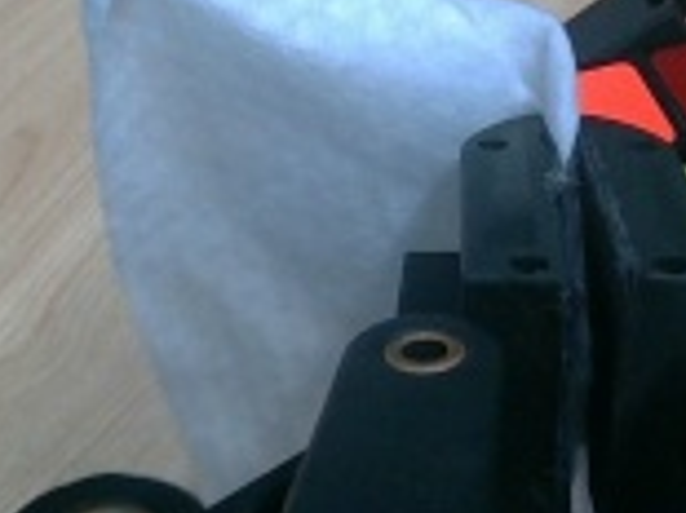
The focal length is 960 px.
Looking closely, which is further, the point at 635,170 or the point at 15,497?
the point at 15,497

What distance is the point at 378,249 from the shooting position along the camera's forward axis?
109 mm

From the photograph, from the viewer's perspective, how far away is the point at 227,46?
0.106 meters

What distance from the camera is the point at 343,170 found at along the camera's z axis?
10.6 cm

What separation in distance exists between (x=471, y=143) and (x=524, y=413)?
3.1cm

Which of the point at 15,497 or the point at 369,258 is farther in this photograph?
the point at 15,497

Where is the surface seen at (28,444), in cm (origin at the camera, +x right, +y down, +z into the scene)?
(-6.7, 4.0, 22.2)

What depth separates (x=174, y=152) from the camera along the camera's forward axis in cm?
11.7

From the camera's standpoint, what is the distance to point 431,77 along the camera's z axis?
10.0cm

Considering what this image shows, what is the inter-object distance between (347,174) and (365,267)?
12mm

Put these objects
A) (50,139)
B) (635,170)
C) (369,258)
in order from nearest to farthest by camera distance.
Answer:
(635,170), (369,258), (50,139)

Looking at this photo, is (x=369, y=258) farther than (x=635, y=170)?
Yes

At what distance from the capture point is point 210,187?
0.116 meters

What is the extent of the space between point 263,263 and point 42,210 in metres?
0.155

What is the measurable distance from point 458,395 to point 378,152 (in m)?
0.041

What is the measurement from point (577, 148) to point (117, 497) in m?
0.058

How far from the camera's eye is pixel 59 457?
0.721ft

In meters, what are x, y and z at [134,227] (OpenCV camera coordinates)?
(-0.026, -0.004, 0.125)

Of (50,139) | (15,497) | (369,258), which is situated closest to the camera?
(369,258)

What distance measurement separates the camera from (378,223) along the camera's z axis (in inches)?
4.24

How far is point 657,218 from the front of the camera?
80 millimetres

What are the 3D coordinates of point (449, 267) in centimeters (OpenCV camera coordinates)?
(1.0, 0.1, 9.0)
